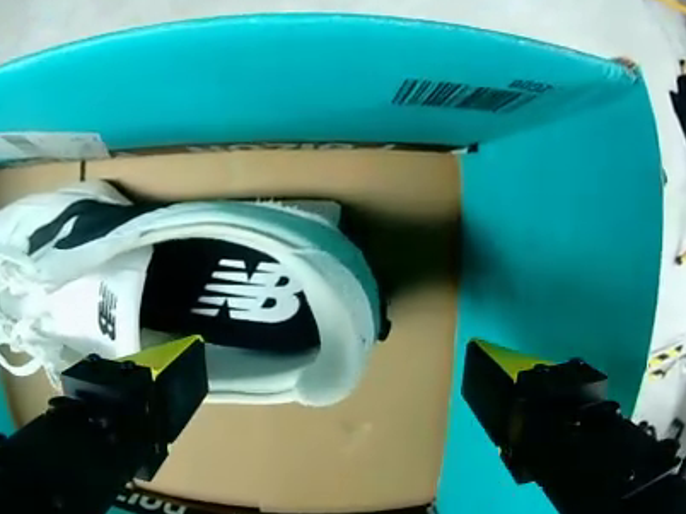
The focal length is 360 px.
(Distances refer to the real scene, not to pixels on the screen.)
Question: distance between the point at x=74, y=212 and the point at x=534, y=388?
Answer: 20.5 cm

Question: If I drew a straight line from the point at x=454, y=291 to the point at x=238, y=103, how long would it be?
Answer: 17.0 cm

Question: Depth estimate for the point at x=232, y=407, please.
Answer: 22.3 cm

